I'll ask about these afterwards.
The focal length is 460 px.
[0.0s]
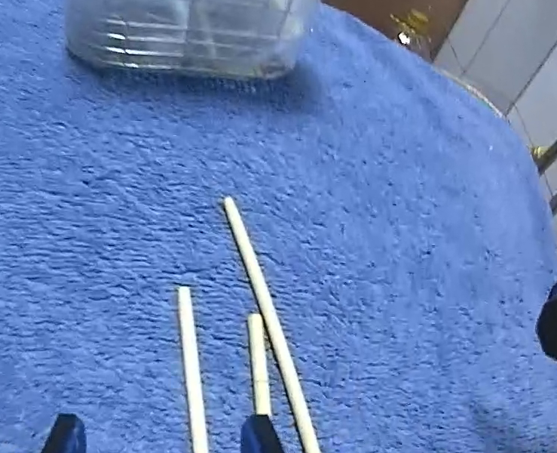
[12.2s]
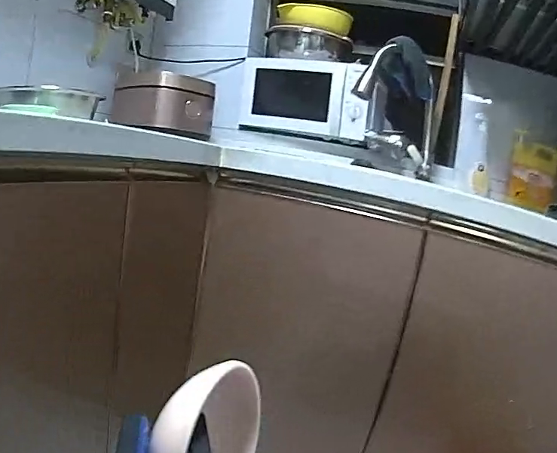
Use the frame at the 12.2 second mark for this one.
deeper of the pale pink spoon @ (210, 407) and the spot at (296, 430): the spot at (296, 430)
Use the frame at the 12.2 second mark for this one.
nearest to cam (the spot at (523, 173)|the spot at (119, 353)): the spot at (119, 353)
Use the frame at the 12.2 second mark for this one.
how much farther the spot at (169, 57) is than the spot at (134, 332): 0.79 metres
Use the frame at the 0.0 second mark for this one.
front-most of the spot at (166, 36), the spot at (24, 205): the spot at (24, 205)
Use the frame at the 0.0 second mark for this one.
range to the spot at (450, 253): 0.25 metres
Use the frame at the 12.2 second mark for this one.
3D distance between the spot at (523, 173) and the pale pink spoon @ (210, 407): 1.34 metres
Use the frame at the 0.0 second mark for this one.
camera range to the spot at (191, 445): 0.14 metres
